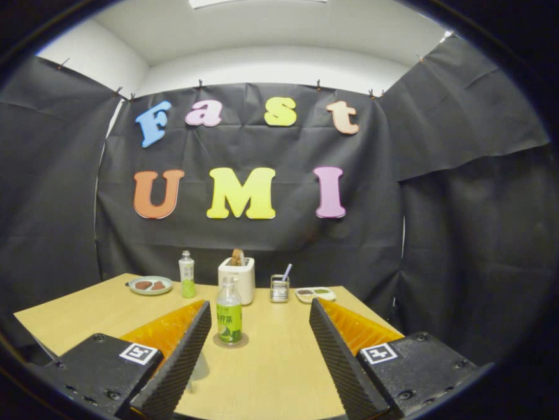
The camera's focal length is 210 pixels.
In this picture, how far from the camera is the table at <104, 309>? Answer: 16.7 inches
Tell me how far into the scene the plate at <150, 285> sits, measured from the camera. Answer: 27.9 inches
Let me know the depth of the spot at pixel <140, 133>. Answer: 40.6 inches
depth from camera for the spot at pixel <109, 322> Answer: 14.2 inches
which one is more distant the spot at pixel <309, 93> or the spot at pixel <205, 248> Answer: the spot at pixel <309, 93>
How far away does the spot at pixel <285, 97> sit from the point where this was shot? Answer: 44.6 inches
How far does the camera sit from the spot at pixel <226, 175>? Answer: 41.0 inches
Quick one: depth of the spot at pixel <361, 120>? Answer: 44.2 inches
